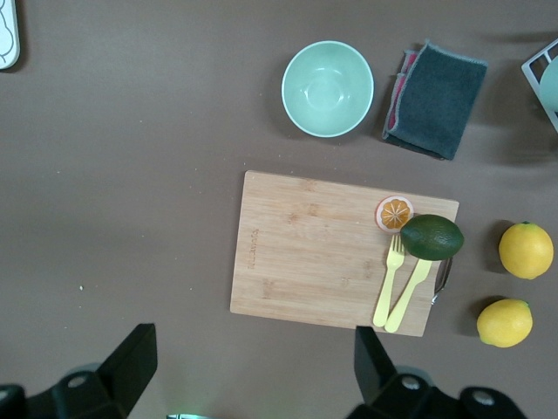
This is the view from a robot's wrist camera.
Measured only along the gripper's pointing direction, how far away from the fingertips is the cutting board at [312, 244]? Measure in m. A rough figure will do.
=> About 0.37 m.
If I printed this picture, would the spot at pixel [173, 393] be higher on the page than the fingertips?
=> No.
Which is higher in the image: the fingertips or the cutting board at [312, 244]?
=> In the image, the cutting board at [312, 244] appears higher than the fingertips.
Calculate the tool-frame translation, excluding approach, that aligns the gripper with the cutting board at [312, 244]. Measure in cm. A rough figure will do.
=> Move the gripper 6 cm right and 4 cm down.
